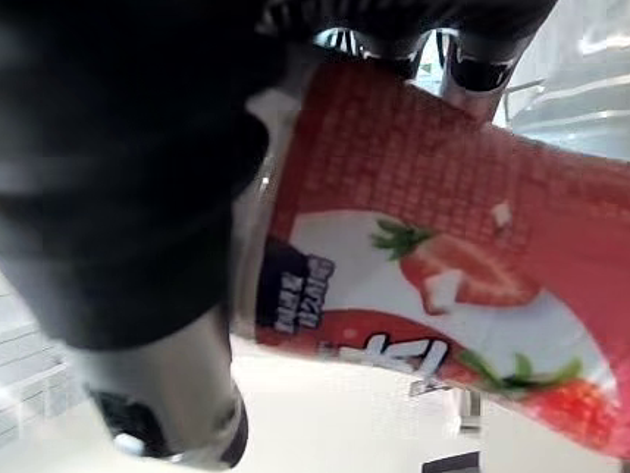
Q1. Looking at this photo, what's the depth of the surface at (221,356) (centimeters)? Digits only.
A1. 8.0

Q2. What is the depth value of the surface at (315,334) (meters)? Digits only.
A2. 0.081

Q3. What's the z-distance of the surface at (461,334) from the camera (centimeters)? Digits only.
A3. 8.0

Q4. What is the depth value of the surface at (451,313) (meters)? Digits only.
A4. 0.079

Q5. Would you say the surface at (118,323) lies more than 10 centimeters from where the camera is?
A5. no

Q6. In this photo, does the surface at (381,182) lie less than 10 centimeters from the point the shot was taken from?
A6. yes

